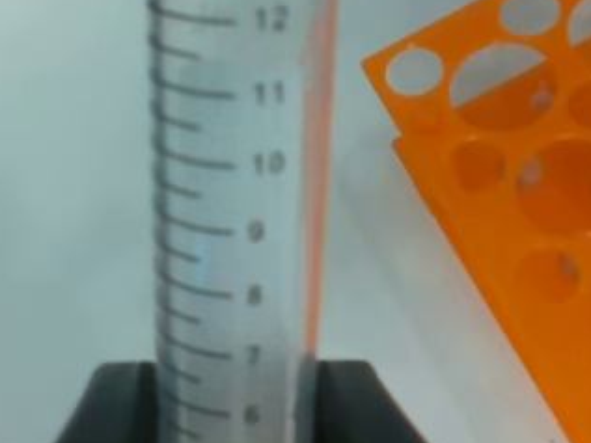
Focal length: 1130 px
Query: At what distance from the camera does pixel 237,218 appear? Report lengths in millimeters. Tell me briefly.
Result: Approximately 96 millimeters.
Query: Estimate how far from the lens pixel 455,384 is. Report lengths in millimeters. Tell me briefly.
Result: Estimated at 350 millimeters.
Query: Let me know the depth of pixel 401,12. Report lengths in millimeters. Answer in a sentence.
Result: The depth is 407 millimeters.
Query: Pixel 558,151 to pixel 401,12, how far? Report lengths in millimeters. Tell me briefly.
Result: Around 96 millimeters, point to point.
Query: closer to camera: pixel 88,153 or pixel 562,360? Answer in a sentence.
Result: Pixel 562,360 is closer.
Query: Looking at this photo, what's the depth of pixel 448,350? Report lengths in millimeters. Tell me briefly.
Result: Somewhere near 355 millimeters.
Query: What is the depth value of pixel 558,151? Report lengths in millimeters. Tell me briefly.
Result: Around 337 millimeters.
